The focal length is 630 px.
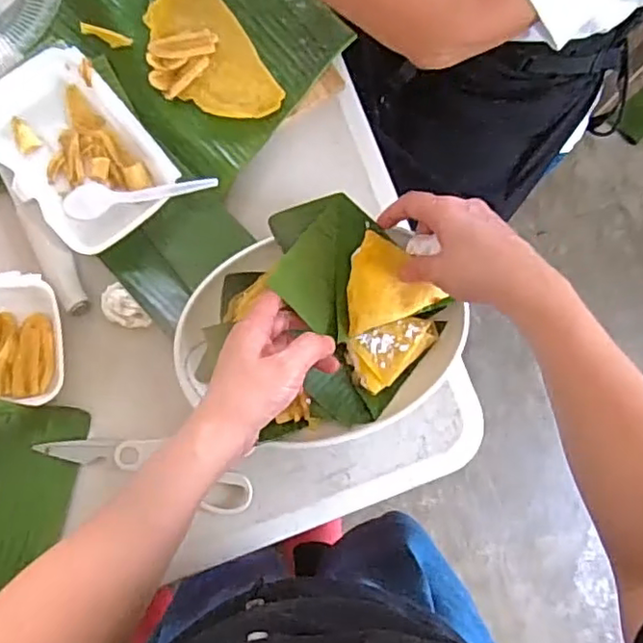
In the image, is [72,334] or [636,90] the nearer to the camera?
[72,334]

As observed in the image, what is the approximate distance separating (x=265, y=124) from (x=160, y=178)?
108mm

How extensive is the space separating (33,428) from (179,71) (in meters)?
0.34

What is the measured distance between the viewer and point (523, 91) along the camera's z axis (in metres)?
0.76

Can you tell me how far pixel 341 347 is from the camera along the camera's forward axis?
0.54 metres

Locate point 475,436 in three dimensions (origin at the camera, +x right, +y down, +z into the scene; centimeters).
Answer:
(14.1, 10.6, 56.8)

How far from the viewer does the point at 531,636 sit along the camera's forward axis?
1.20 meters

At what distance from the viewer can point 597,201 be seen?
137.3 centimetres

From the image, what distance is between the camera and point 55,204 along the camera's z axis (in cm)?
57.6

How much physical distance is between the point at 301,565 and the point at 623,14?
0.99m

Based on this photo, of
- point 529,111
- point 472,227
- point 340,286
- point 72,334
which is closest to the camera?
point 472,227

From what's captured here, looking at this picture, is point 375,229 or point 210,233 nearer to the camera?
point 375,229

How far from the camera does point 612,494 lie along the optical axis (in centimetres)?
37.0

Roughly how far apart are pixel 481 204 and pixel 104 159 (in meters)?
0.35

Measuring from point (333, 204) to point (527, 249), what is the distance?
0.17 meters

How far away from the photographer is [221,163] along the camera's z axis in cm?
58.7

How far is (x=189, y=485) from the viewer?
384mm

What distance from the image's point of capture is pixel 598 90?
80.0 centimetres

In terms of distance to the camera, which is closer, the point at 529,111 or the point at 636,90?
the point at 529,111

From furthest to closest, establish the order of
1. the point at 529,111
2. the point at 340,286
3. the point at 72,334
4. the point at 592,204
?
the point at 592,204 → the point at 529,111 → the point at 72,334 → the point at 340,286

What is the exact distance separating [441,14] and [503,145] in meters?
0.36

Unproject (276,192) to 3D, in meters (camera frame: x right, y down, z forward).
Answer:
(-0.040, -0.117, 0.580)

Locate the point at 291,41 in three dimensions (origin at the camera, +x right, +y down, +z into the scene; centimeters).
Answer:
(-2.8, -26.0, 59.7)
